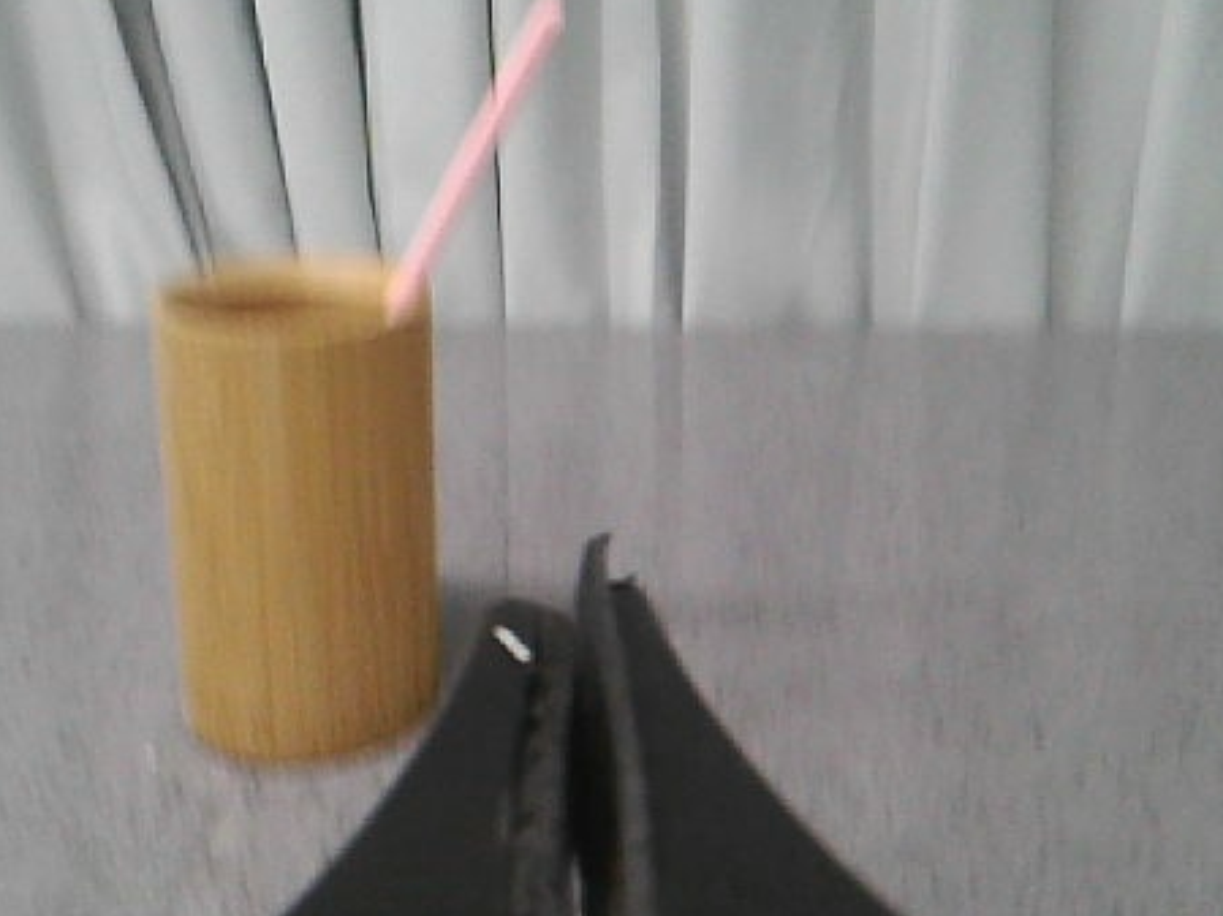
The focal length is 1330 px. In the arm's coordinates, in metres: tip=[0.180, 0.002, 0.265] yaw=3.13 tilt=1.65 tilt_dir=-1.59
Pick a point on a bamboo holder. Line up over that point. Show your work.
Bamboo holder: at (294, 400)
Spot straight below the gripper: below the image
Error right in the image ≈ -0.075 m
Error up in the image ≈ 0.239 m
Image right, in the arm's axes = (cos(yaw), sin(yaw)) = (cos(3.13), sin(3.13)) = (-1.000, 0.012)
Image up, in the arm's axes = (-sin(yaw), cos(yaw)) = (-0.012, -1.000)
Move = error right · image right + error up · image up = -0.075 · (-1.000, 0.012) + 0.239 · (-0.012, -1.000) = (0.072, -0.240) m
New position = tip + move = (0.180, 0.002) + (0.072, -0.240) = (0.252, -0.238) m
Length of the move = √(0.072² + (-0.240)²) = 0.251 m
Lined up already (within 0.02 m)? 0.251 ≥ 0.02, so no
